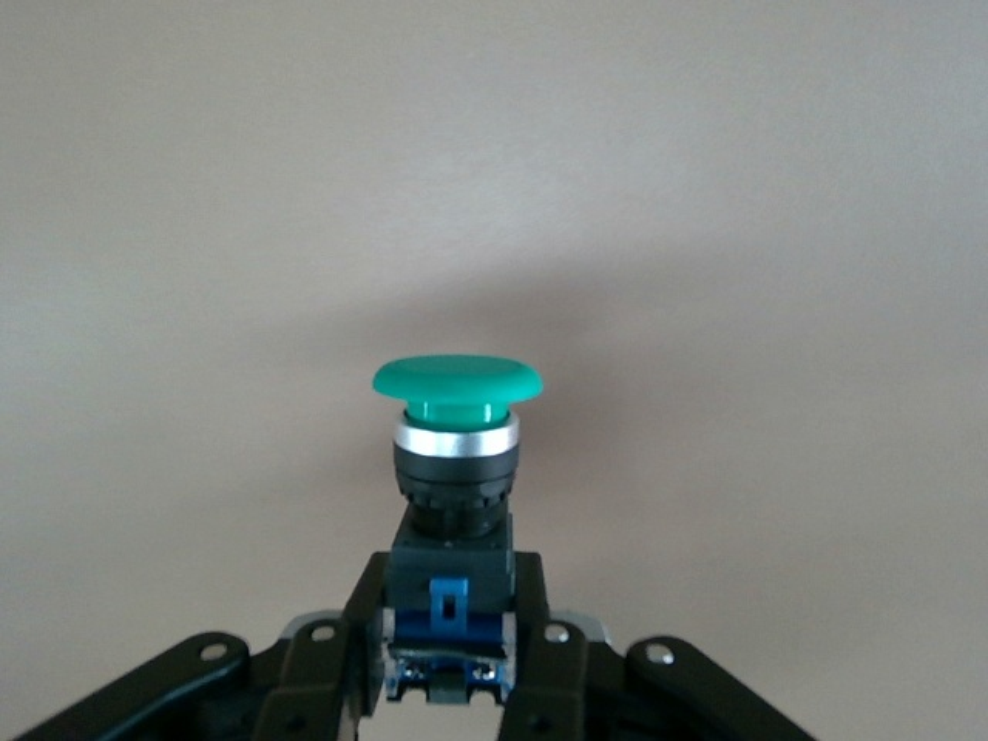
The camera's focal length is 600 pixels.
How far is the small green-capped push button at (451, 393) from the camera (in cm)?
13.6
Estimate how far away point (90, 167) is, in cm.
33.1
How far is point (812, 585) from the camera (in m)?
0.376
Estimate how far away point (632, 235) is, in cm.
33.4
